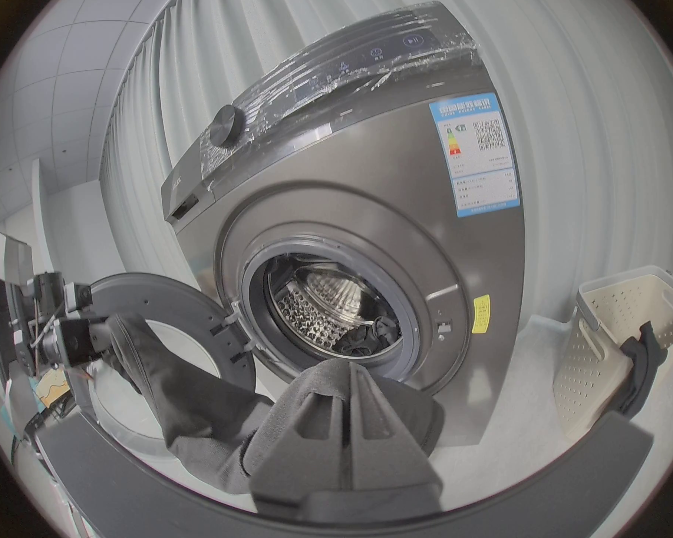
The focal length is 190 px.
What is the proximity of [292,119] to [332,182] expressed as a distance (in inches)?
3.27

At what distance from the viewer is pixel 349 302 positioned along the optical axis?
2.135ft

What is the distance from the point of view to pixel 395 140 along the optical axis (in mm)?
152

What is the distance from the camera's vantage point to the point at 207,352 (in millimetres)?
330

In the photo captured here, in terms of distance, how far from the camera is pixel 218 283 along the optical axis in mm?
365

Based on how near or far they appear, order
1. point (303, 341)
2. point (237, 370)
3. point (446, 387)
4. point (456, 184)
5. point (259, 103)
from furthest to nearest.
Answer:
1. point (303, 341)
2. point (237, 370)
3. point (446, 387)
4. point (259, 103)
5. point (456, 184)

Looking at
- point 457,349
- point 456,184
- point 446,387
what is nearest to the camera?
point 456,184

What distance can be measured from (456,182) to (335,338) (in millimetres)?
557

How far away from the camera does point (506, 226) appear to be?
14.5cm

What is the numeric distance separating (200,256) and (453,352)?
18.73 inches

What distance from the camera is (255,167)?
21.2 centimetres

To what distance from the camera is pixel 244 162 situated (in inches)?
8.44

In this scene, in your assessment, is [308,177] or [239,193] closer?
[308,177]

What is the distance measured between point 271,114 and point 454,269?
264 millimetres

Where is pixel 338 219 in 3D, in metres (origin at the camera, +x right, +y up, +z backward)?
(0.002, 0.057, -0.219)

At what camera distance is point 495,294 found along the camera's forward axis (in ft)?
0.574

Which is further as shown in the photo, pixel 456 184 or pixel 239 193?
pixel 239 193

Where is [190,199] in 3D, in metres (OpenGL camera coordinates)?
(-0.261, 0.122, -0.282)

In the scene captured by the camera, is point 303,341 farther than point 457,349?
Yes

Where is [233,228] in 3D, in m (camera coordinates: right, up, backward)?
(-0.167, 0.064, -0.287)

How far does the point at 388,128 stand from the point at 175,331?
0.458m

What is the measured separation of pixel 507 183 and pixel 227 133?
1.014 feet

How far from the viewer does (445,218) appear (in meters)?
0.168
